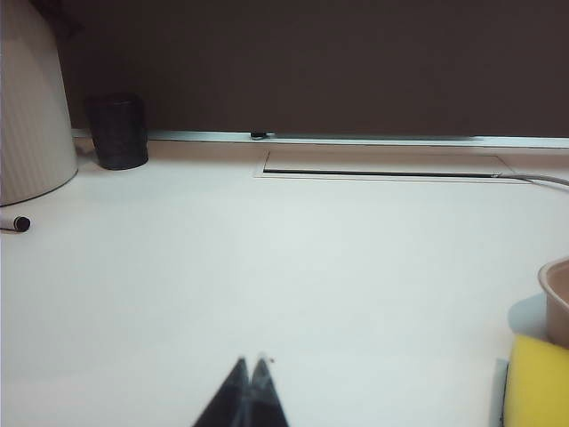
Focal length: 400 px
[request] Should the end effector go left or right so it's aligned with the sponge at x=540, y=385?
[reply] right
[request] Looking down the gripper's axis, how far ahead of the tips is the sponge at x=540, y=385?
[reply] 0.095 m
